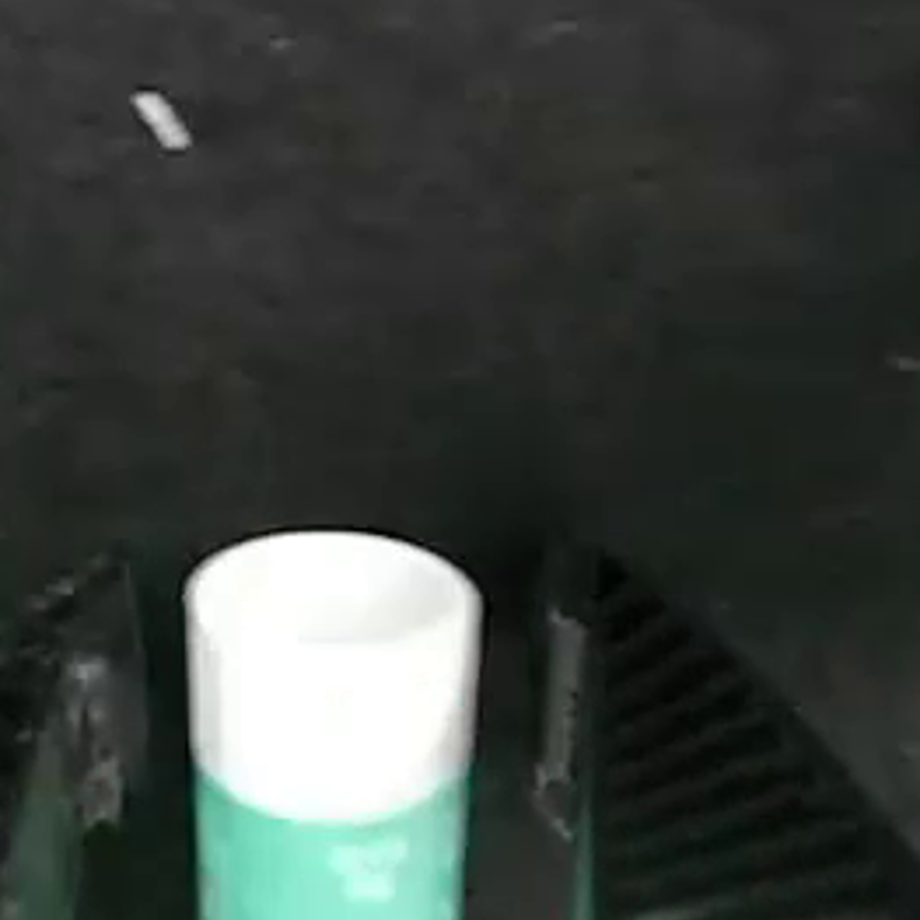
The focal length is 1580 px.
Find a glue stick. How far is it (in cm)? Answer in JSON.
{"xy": [334, 886], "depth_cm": 11.8}
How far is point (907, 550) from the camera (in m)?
0.134
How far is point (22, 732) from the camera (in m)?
0.107
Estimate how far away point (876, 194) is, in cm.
12.1
